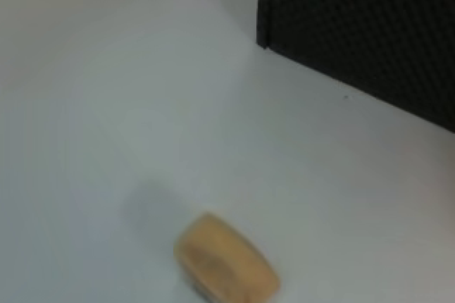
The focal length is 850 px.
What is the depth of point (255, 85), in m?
0.215
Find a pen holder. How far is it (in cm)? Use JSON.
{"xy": [441, 19], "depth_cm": 16.4}
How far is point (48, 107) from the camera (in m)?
0.217
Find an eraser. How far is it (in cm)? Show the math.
Position in the image: (226, 268)
Edges: (203, 295), (252, 245)
Apparent size = √((252 − 203)² + (295 − 245)²) = 70 px
Actual size ≈ 1.5 cm
Distance = focal length × actual size ÷ apparent size = 850 × 1.5 ÷ 70 = 18.2 cm
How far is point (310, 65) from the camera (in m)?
0.212
